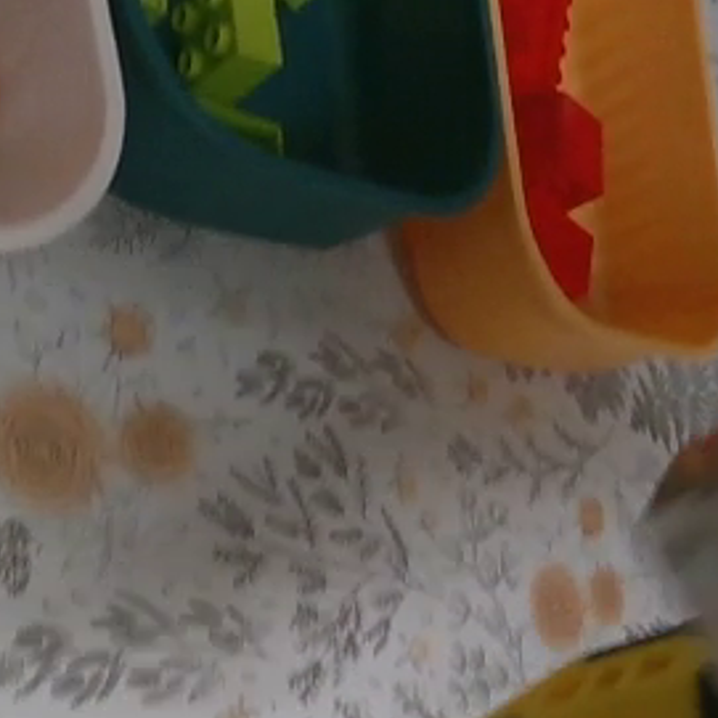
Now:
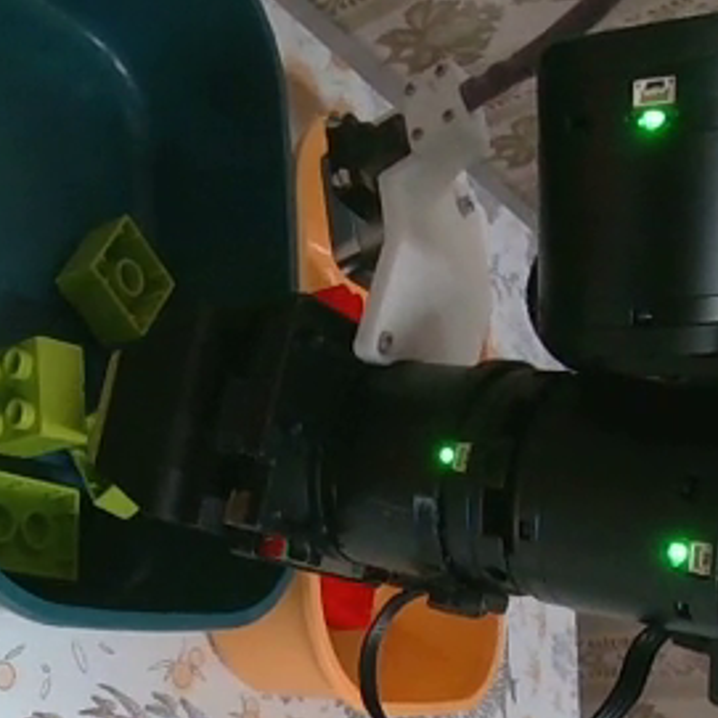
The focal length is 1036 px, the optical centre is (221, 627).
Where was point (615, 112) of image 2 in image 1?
out of view
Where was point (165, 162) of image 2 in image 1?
out of view
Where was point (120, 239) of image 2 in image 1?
out of view
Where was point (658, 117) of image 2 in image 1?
out of view
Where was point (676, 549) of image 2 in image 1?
out of view
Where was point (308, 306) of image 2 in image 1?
out of view
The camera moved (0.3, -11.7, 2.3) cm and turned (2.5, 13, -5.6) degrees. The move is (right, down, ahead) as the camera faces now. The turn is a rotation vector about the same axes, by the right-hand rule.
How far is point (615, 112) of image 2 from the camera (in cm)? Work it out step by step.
In image 1: out of view, so can't triangulate
Depth ≈ 18.8 cm
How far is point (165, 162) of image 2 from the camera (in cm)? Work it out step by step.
In image 1: out of view, so can't triangulate
Depth ≈ 40.5 cm
